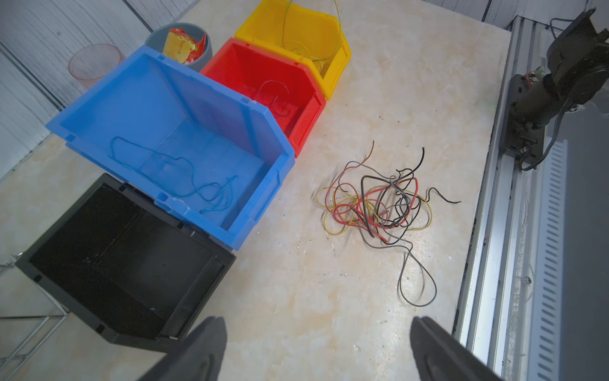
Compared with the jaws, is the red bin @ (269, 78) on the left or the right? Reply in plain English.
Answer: To center on the red bin @ (269, 78), the arm must translate left.
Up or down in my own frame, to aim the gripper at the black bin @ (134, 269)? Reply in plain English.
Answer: For pointing at the black bin @ (134, 269), the required vertical shift in the gripper's frame is down.
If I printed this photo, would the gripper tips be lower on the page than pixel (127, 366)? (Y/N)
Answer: N.
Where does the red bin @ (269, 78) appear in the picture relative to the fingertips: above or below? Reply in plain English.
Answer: In the picture, the red bin @ (269, 78) is above the fingertips.
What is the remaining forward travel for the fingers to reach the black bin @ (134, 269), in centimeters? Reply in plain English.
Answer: The gripper's remaining advance to be level with the black bin @ (134, 269) is 15.8 cm.
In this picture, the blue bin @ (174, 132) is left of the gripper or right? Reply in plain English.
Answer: Relative to my fingers, the blue bin @ (174, 132) is on my left.
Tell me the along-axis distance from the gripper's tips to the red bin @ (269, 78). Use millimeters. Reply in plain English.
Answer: Moving straight along its axis, the tool tip reaches the level of the red bin @ (269, 78) after 355 mm.
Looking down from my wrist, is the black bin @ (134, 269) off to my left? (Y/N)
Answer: Y
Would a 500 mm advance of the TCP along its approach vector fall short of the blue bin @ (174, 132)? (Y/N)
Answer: N
